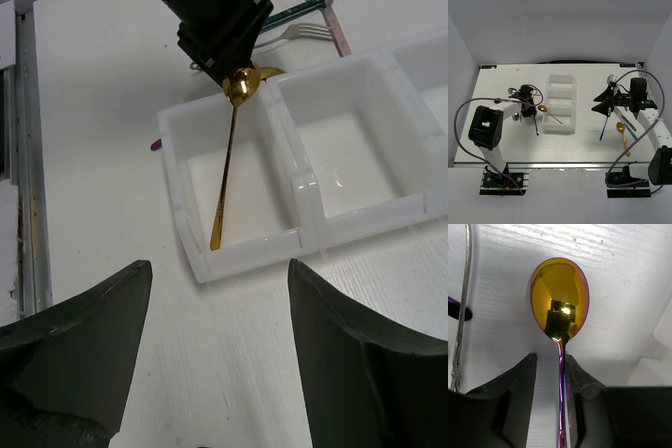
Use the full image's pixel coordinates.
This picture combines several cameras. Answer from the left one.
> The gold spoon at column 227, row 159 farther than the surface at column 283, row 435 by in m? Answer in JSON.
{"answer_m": 0.105}
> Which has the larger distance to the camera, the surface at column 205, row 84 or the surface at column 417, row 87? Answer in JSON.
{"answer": "surface at column 205, row 84"}
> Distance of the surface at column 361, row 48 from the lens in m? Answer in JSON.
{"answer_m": 0.487}
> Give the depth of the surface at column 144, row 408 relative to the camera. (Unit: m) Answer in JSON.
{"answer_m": 0.337}
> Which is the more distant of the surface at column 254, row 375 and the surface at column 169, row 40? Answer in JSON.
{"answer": "surface at column 169, row 40"}
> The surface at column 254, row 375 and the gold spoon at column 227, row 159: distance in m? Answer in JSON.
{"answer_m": 0.227}
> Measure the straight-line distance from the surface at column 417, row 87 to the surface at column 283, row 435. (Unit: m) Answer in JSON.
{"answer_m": 0.406}
